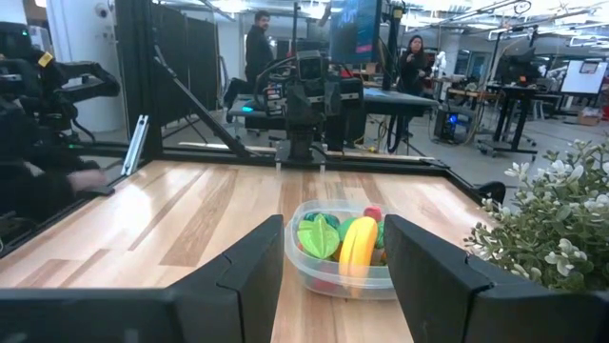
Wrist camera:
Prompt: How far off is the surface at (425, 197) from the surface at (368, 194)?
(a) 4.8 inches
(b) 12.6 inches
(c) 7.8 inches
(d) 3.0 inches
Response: a

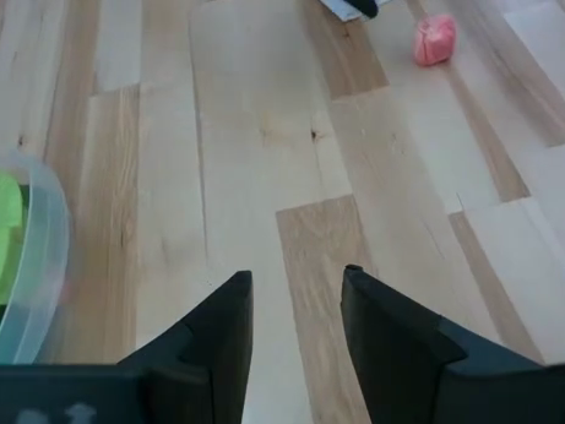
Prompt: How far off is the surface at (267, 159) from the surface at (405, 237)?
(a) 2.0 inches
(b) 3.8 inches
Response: b

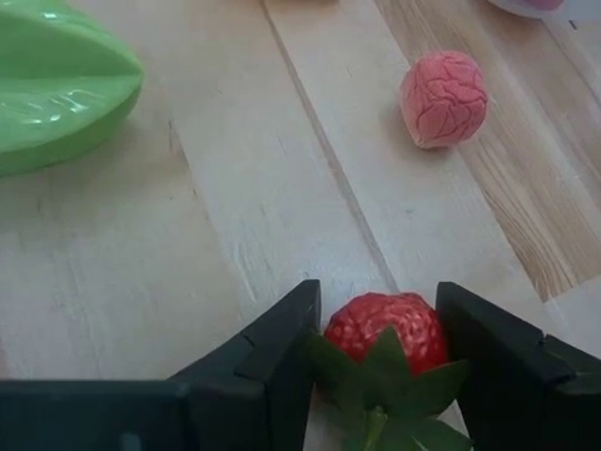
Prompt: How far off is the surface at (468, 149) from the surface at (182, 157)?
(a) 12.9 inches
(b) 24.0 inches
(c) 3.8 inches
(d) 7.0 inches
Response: c

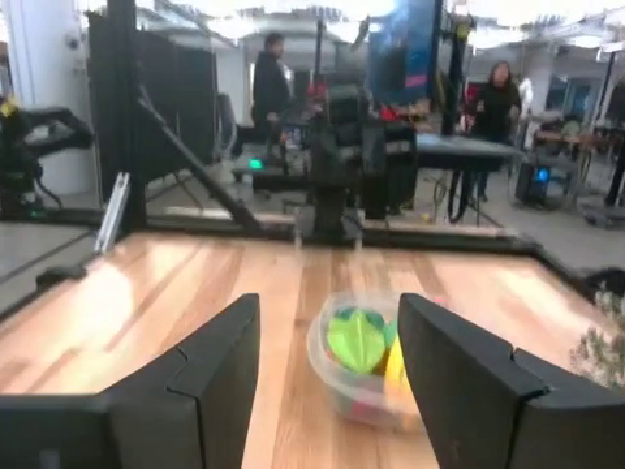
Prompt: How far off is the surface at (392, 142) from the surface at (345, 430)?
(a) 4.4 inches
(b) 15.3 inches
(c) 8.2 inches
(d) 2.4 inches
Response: b

